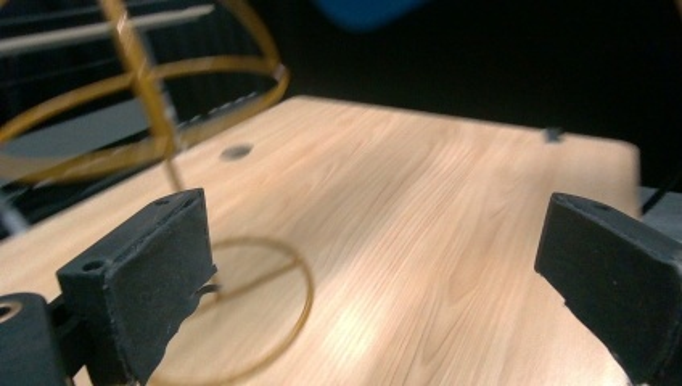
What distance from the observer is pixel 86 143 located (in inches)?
60.04

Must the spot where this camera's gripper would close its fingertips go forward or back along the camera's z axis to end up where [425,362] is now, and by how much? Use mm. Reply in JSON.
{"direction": "forward", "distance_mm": 130}

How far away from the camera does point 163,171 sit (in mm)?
526

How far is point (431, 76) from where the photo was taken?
1280mm

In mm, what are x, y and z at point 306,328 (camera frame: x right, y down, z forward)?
(-27, 107, 275)

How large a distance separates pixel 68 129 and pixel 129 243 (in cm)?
180.7

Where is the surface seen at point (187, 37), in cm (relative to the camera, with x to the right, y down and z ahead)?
(-95.2, -96.4, 214.9)

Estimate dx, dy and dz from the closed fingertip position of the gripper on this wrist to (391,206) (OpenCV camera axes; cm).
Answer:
(4.8, 0.8, 28.8)

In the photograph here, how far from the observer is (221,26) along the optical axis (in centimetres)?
231.3

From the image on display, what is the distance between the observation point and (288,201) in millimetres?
429

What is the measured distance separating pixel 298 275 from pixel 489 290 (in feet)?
0.55

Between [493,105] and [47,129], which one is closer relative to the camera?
[493,105]

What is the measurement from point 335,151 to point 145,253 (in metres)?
0.47

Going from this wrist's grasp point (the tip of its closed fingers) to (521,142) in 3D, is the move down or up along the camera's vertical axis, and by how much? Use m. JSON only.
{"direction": "up", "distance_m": 0.082}

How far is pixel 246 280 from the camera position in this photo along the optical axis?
1.058 feet

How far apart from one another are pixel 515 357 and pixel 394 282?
0.347 feet

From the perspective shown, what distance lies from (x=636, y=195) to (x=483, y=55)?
0.88 metres

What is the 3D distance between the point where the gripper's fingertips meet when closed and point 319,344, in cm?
18.4

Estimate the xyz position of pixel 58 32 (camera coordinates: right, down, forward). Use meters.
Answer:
(-0.764, -0.434, 0.937)

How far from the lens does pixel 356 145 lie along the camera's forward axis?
544mm

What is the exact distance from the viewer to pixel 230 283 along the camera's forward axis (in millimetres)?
320

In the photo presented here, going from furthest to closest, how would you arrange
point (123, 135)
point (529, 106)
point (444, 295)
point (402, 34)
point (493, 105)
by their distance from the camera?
point (123, 135) > point (402, 34) > point (493, 105) > point (529, 106) > point (444, 295)

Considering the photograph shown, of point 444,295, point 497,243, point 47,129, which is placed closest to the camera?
point 444,295

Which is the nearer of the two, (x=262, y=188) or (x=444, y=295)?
(x=444, y=295)

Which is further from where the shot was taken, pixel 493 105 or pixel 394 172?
pixel 493 105

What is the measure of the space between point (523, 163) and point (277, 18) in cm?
133.9

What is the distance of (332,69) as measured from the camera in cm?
162.0
